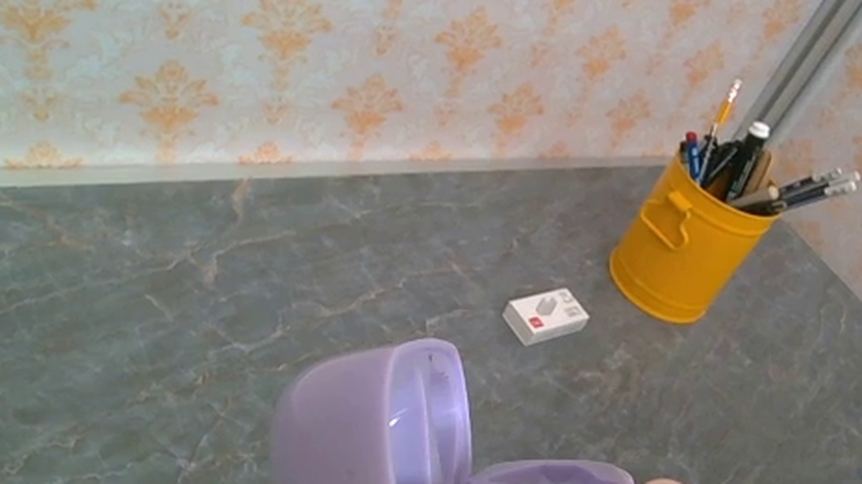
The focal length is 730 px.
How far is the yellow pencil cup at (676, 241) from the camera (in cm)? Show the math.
Real span ≈ 8.4 cm
Edge pixels: (637, 216), (729, 276)
Apparent span = √((729 − 637)² + (276 − 216)²) = 110 px
Distance = focal length × real span / apparent span = 730 × 8.4 / 110 = 55.7 cm
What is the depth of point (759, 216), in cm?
53.1
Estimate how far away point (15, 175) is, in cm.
43.7
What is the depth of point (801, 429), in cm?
55.9
